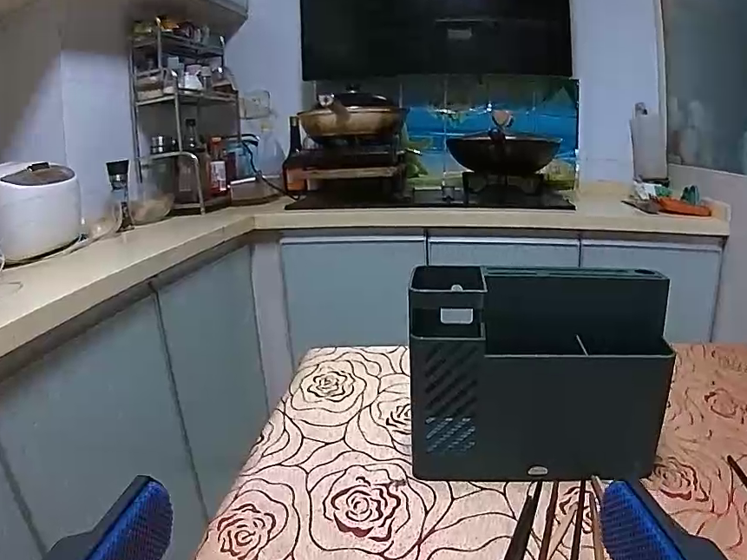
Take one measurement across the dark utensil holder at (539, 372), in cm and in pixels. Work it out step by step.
Actual span ≈ 16.9 cm
Edge pixels: (541, 269), (541, 476)
Span in the image = 476 - 269 = 207 px
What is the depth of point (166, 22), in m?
1.266
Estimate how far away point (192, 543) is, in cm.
103.1
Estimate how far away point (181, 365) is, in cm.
101.4
